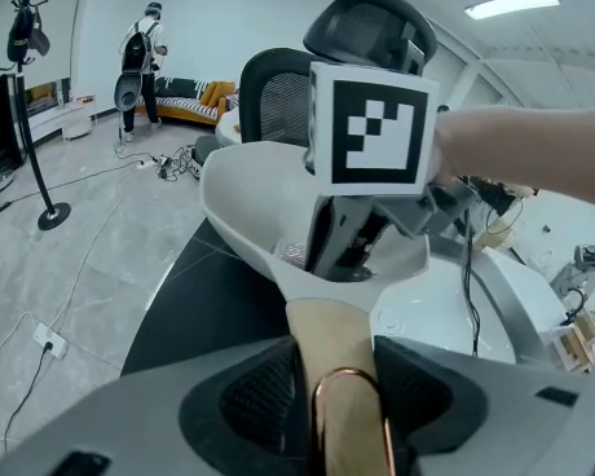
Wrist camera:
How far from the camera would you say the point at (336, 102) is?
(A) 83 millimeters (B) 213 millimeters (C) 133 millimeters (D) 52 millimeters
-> A
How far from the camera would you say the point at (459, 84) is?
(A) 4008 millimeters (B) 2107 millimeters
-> B
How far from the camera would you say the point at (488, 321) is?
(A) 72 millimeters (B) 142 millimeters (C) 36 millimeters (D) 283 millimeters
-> D
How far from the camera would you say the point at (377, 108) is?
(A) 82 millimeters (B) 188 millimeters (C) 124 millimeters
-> A
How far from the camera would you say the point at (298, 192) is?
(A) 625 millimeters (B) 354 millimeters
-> B
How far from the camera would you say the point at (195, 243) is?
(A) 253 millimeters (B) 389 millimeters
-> A
